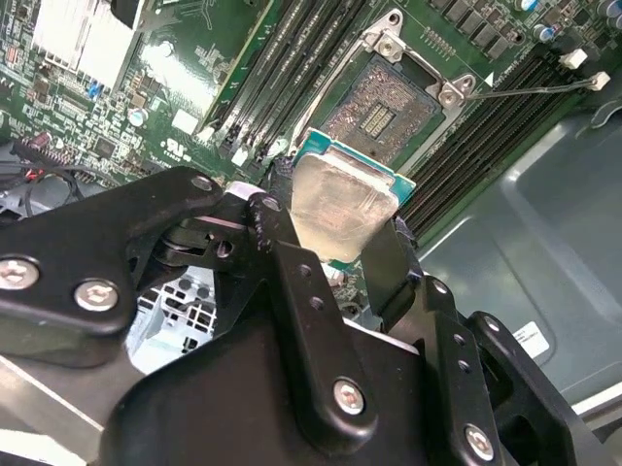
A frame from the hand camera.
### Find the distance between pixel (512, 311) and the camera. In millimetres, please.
198 mm, roughly.

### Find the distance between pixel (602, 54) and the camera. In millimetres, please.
210 mm, roughly.

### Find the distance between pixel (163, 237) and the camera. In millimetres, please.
97 mm, roughly.

